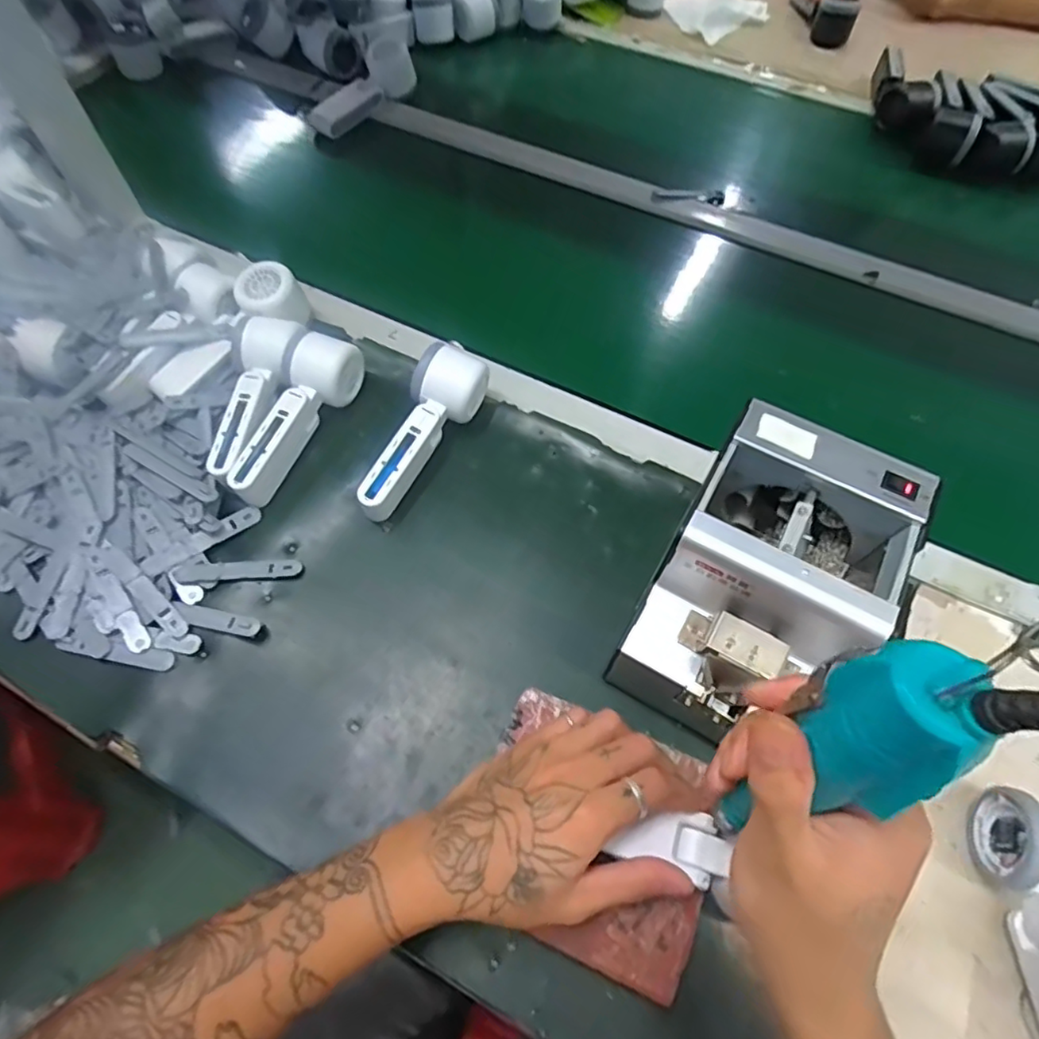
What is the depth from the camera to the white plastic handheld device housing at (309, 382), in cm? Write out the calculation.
Edges: (336, 338), (259, 507)
Real size parallel to the image plane ≈ 16.2 cm
Apparent size = √((336 - 259)² + (507 - 338)²) = 186 px
Focal length ≈ 610 px
Depth = focal length · real size / apparent size = 610 · 16.2 / 186 = 53.1 cm
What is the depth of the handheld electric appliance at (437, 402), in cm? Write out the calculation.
Edges: (465, 349), (378, 523)
Real size parallel to the image plane ≈ 16.7 cm
Apparent size = √((465 - 378)² + (523 - 349)²) = 195 px
Depth = focal length · real size / apparent size = 610 · 16.7 / 195 = 52.2 cm
